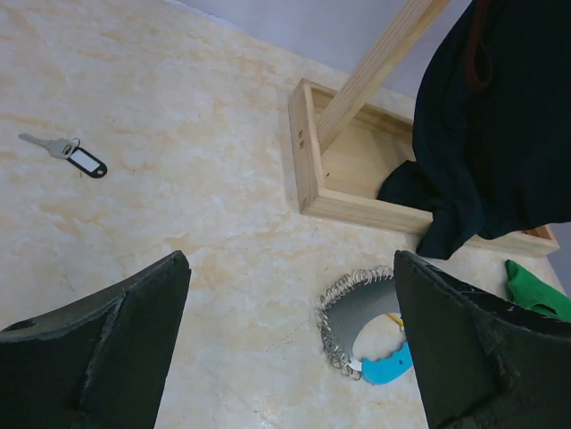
forward reach from the fingertips to the light-blue grip: 46 millimetres.
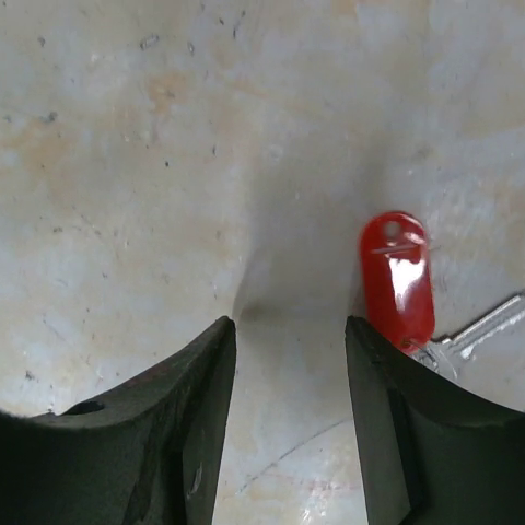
forward reach from the fingertips to the red key tag: 13 millimetres.
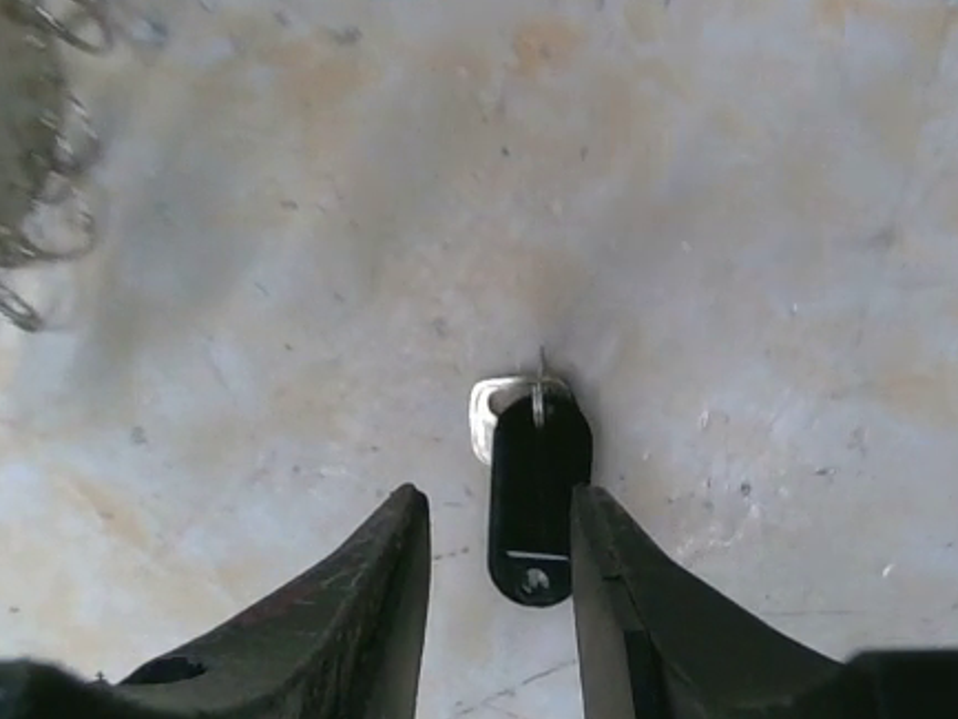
forward reach from the fingertips to the tiny black-headed key at (543,430): 31 millimetres.
